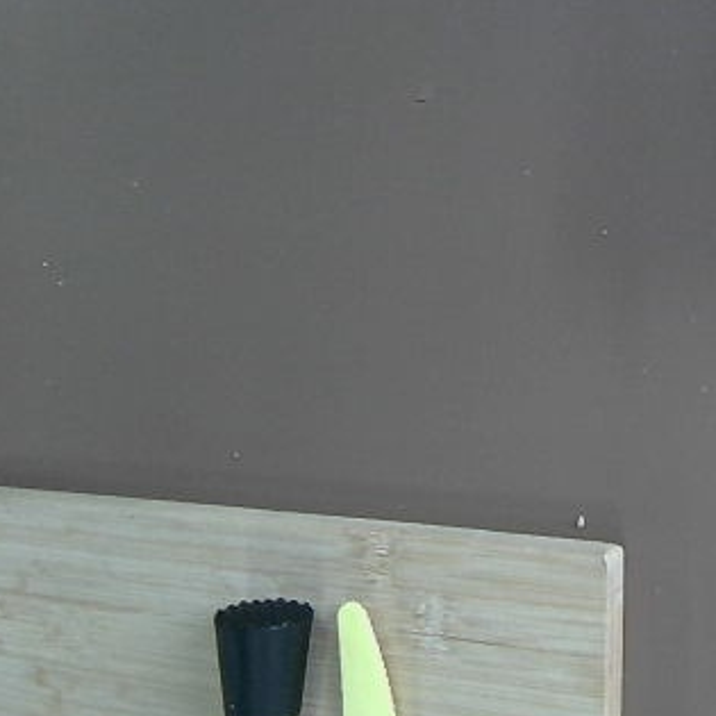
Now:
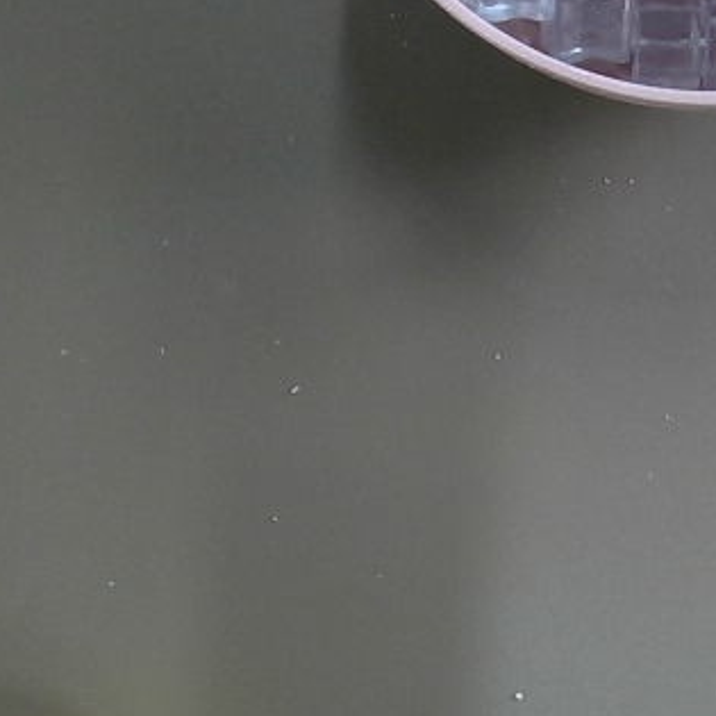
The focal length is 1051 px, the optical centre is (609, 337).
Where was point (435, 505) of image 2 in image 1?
out of view
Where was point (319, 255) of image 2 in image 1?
out of view
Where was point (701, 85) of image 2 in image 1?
out of view
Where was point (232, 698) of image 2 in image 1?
out of view
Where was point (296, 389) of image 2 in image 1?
out of view
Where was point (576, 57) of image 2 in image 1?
out of view
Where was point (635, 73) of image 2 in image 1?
out of view
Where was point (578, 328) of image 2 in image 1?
out of view
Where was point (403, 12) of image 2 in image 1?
out of view
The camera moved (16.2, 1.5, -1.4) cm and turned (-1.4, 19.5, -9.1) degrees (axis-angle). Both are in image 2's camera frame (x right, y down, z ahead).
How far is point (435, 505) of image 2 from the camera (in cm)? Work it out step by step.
In image 1: out of view, so can't triangulate
Depth by eye ≈ 35.1 cm
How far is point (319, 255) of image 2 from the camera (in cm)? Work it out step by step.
In image 1: out of view, so can't triangulate
Depth by eye ≈ 35.1 cm
